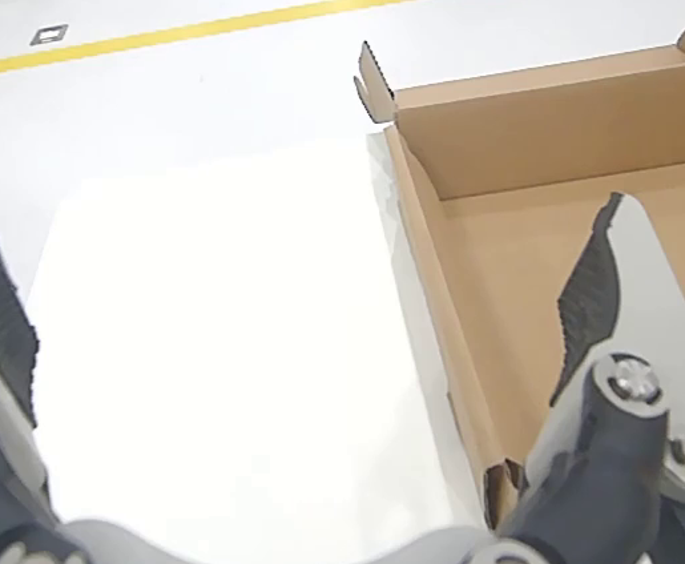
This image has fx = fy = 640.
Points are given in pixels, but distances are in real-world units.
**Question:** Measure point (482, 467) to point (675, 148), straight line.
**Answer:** 0.277 meters

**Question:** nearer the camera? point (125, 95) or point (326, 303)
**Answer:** point (326, 303)

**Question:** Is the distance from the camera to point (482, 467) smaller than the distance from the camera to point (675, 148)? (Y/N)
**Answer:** Y

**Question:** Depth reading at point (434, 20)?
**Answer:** 1.831 meters

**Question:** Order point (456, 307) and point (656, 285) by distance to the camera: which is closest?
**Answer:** point (656, 285)

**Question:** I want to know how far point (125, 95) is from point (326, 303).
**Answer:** 1.614 meters

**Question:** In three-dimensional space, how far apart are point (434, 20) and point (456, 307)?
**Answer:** 1.737 meters

